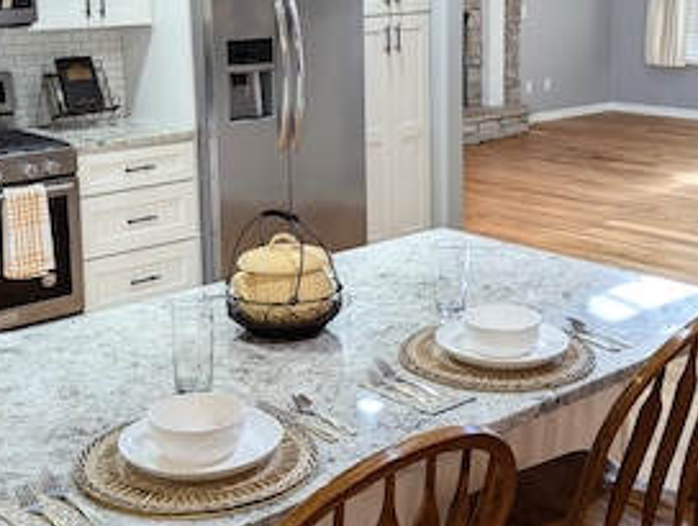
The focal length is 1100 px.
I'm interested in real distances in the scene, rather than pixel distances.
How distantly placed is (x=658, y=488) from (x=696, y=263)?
4.15m

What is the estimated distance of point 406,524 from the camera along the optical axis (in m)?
2.17

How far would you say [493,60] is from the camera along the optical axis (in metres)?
9.65

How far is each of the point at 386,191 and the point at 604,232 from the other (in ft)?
5.14

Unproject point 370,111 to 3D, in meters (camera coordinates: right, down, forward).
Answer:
(0.11, -0.76, 5.47)

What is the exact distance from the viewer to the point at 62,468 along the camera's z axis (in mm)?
1694

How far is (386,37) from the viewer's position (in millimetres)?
5461

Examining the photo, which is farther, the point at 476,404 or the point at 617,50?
the point at 617,50

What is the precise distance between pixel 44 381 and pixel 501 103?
819 centimetres

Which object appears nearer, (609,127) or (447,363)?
(447,363)

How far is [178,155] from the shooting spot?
475 centimetres

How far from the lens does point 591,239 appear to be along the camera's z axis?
6333 millimetres

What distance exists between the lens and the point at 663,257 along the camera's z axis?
5916mm

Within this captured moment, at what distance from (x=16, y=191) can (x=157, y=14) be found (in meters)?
1.16

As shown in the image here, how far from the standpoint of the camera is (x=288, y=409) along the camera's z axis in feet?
6.18

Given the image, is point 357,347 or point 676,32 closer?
point 357,347

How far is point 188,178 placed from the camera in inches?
189

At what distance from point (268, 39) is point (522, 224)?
252 cm

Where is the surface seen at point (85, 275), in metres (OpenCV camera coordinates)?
(-1.08, 0.05, 4.54)

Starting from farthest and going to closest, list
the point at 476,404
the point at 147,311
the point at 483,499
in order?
1. the point at 147,311
2. the point at 476,404
3. the point at 483,499

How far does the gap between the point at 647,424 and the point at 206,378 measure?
72 centimetres

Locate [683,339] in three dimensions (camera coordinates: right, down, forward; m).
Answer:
(0.53, 0.12, 1.78)

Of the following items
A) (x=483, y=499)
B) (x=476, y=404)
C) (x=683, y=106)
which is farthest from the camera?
(x=683, y=106)
